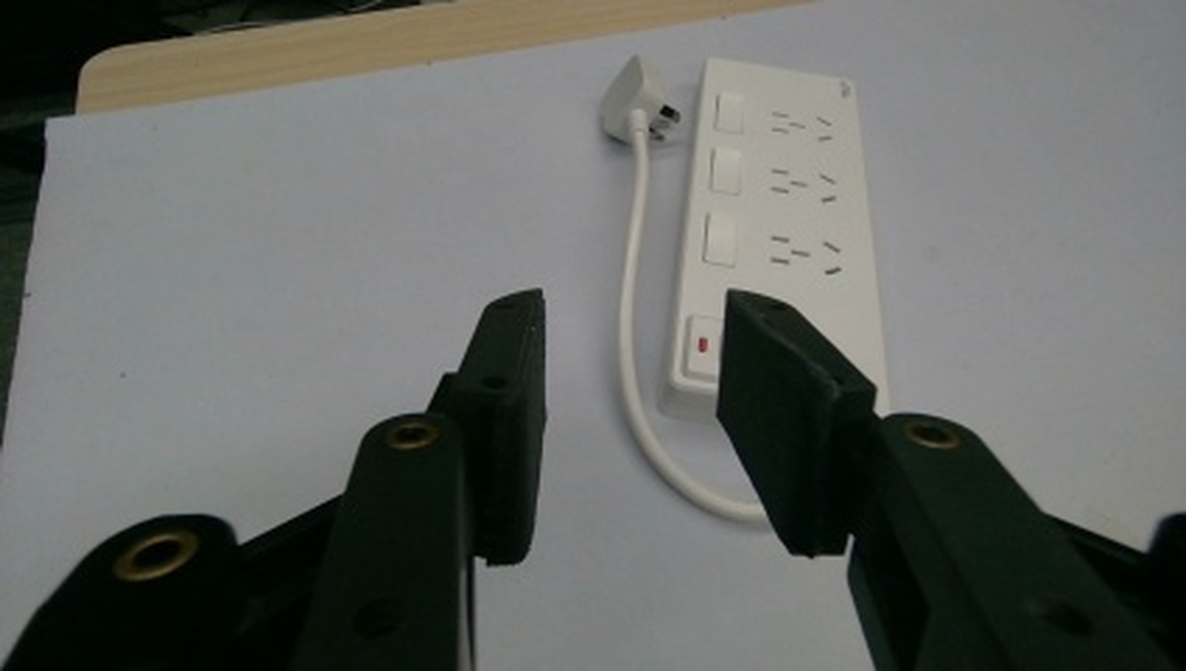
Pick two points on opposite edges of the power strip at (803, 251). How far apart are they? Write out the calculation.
Actual size ~ 8.4 cm
Endpoints: (685, 236), (873, 260)
Size in the image = sqrt((873 - 685)**2 + (260 - 236)**2) = 190 px
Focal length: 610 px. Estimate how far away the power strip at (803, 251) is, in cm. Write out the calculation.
Distance = focal length * actual size / size in the image = 610 * 8.4 / 190 = 27.0 cm
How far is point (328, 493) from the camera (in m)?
0.23
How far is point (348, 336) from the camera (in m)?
0.26
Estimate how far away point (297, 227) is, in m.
0.29
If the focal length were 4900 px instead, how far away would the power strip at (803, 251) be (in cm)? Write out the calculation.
Distance = focal length * actual size / size in the image = 4900 * 8.4 / 190 = 216.6 cm
